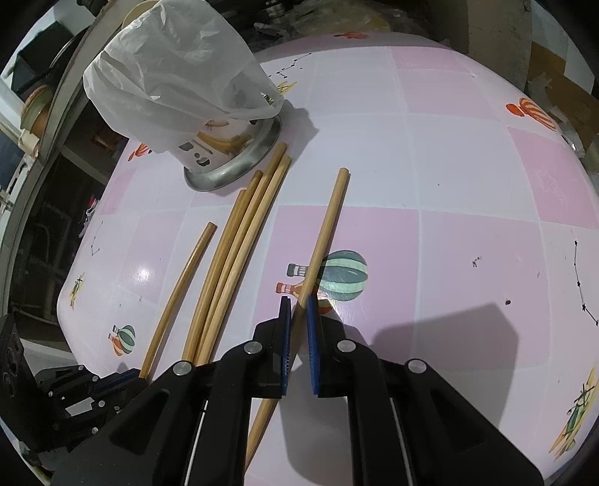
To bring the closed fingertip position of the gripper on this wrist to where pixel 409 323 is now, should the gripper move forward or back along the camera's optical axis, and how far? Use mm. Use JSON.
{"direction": "back", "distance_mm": 21}

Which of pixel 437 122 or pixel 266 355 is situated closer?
pixel 266 355

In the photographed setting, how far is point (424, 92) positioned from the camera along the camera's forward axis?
16.3 cm

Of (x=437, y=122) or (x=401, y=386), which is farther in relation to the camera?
(x=437, y=122)

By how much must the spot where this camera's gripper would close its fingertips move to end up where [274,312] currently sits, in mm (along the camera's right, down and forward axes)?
(-15, 4, 9)

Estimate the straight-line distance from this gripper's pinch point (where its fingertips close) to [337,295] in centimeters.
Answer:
2.4

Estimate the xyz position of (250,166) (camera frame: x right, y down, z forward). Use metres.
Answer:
(-0.040, -0.070, 0.190)

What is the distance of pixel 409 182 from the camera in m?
0.138

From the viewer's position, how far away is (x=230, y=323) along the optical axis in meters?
0.145

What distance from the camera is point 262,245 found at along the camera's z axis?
0.159 meters

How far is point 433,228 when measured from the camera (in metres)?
0.122

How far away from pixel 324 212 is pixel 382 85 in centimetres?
16.5

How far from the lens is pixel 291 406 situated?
11.1 cm

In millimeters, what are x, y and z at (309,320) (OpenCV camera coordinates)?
(6, 33, 99)

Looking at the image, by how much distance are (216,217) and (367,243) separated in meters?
0.125

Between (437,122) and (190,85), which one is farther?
(437,122)

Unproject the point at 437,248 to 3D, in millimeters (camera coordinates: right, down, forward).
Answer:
(82, 1, 117)

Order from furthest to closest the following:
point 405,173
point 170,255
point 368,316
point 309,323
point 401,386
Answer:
point 170,255
point 405,173
point 368,316
point 309,323
point 401,386

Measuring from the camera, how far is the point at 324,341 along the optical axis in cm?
8.4

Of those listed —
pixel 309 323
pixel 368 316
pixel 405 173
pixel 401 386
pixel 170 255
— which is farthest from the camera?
pixel 170 255

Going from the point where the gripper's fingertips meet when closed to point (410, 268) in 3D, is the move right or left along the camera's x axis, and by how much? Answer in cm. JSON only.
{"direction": "right", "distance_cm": 6.3}

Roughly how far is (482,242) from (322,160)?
12.9cm

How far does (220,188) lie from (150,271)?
0.109 m

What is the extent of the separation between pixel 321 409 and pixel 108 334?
248 millimetres

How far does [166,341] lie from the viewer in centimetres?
15.8

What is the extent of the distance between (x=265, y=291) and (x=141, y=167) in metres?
0.329

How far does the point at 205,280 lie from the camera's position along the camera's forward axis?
15.9 centimetres
